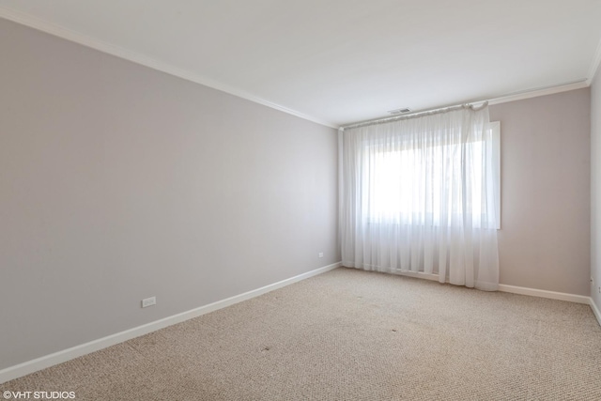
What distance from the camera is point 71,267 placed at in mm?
2578

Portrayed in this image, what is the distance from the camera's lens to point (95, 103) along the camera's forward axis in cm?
272

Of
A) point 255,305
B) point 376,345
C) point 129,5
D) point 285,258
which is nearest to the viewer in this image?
point 129,5

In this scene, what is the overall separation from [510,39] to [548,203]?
2320 mm

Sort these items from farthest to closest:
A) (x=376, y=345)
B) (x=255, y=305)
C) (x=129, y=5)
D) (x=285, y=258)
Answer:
(x=285, y=258), (x=255, y=305), (x=376, y=345), (x=129, y=5)

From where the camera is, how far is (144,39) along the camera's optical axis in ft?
8.86

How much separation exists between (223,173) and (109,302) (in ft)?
5.85

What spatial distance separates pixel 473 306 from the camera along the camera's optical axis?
12.2 ft

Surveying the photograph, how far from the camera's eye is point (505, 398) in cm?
200

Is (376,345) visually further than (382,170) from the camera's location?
No

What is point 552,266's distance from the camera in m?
3.95

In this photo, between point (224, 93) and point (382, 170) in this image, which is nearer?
point (224, 93)

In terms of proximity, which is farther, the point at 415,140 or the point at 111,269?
the point at 415,140

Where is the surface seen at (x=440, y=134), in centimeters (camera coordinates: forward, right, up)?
(467, 211, 99)

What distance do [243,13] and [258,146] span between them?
2049 mm

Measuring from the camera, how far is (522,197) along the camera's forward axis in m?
4.12

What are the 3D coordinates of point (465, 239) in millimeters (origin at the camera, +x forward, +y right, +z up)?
(4422, 2339, -560)

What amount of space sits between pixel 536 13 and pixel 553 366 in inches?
105

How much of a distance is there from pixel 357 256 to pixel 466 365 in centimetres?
319

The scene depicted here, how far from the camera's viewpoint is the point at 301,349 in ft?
8.79

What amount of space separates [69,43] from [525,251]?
18.0ft

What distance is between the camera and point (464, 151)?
4426 millimetres

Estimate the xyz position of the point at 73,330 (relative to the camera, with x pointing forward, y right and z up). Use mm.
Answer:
(2580, -1878, -1073)
